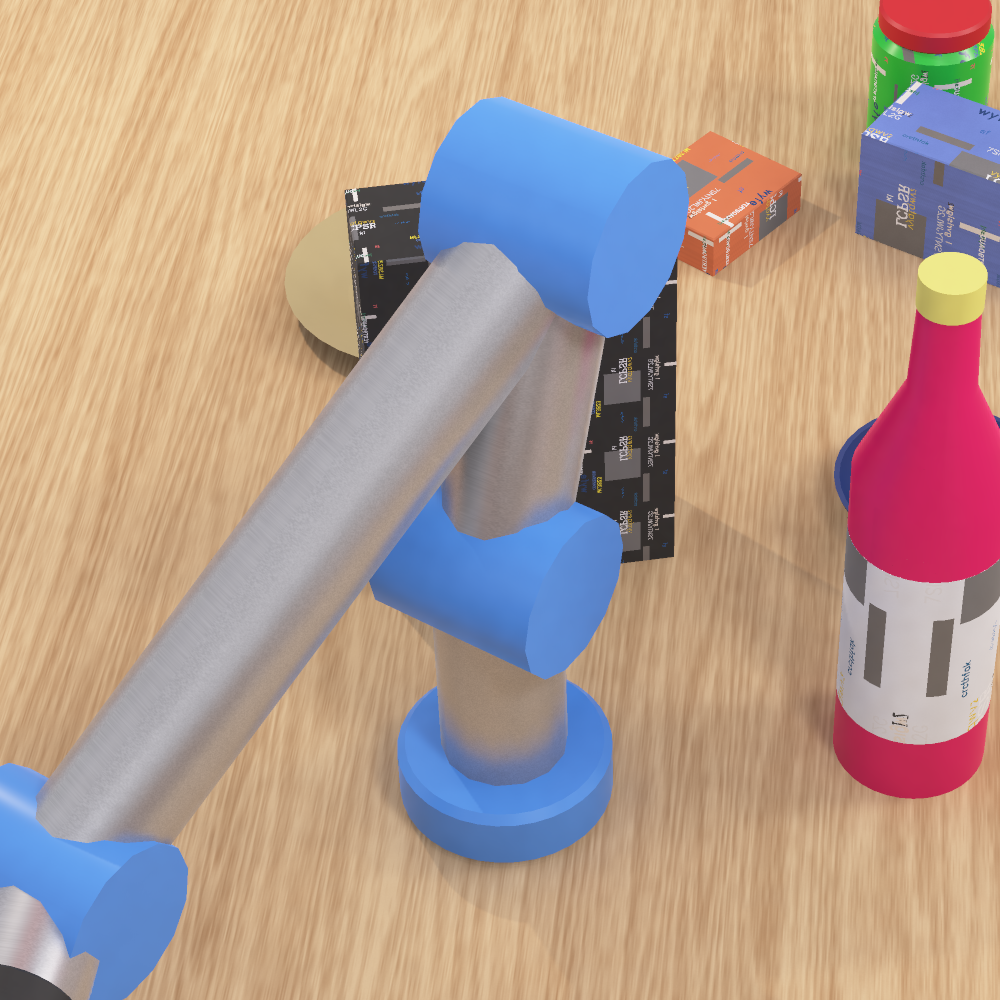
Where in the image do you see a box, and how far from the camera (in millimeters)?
(732, 200), 1724 millimeters

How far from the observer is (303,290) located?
1.697 m

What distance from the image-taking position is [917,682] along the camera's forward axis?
1.351 meters

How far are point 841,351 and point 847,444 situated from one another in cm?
11.9

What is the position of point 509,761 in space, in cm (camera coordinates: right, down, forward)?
(0.5, 12.6, 136.5)

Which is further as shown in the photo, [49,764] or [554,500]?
[49,764]

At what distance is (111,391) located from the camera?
1657 mm

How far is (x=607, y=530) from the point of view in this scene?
1300 mm

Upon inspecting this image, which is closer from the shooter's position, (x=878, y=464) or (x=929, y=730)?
(x=878, y=464)

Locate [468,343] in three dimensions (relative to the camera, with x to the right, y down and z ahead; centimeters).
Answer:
(-1.3, -6.7, 121.3)

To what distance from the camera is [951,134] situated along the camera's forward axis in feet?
5.535

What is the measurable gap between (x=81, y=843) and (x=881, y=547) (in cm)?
38.6

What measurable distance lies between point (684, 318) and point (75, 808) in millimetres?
589

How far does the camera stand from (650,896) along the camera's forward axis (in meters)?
1.368

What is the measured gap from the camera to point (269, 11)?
1.947 meters

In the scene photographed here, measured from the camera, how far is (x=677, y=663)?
1481mm

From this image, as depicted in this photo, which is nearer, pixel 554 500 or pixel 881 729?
pixel 554 500

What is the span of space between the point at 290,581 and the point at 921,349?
0.967ft
